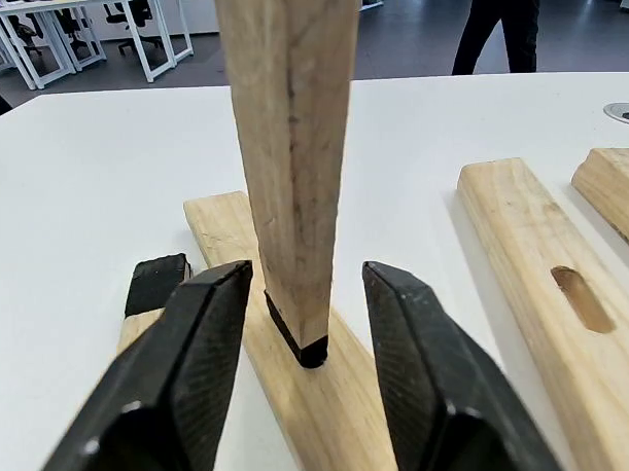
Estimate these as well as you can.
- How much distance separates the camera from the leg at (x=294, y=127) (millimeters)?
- 54 millimeters
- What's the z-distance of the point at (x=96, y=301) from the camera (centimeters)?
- 16.2 centimeters
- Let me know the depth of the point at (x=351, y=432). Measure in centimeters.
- 8.9 centimeters
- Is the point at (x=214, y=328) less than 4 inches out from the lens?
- yes
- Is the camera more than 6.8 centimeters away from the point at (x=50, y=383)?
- yes
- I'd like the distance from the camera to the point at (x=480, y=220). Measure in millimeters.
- 167 millimeters
